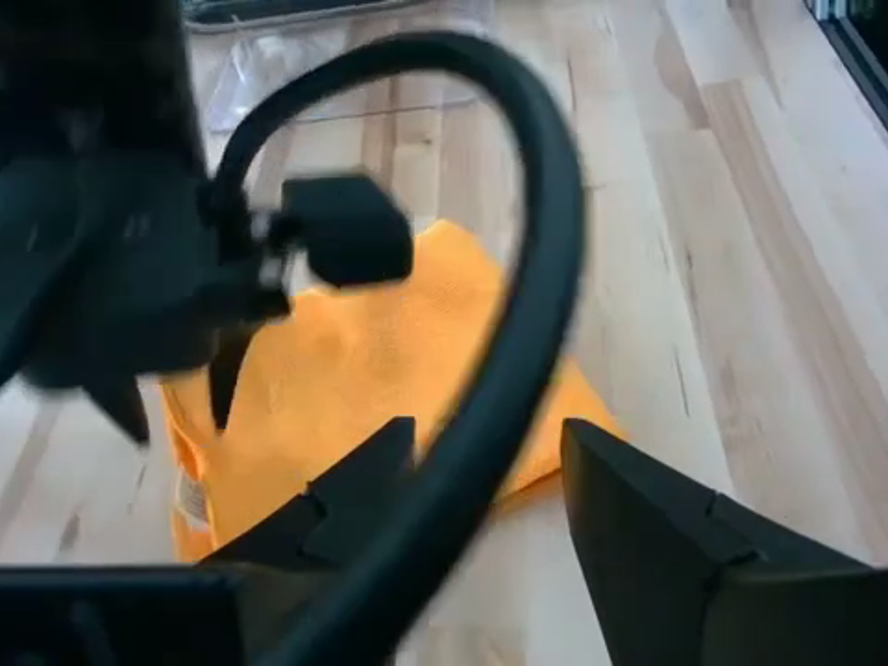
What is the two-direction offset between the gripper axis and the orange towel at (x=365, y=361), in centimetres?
4.7 centimeters left, then 6.2 centimeters down
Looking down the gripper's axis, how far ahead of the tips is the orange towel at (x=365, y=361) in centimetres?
Approx. 19.3 centimeters
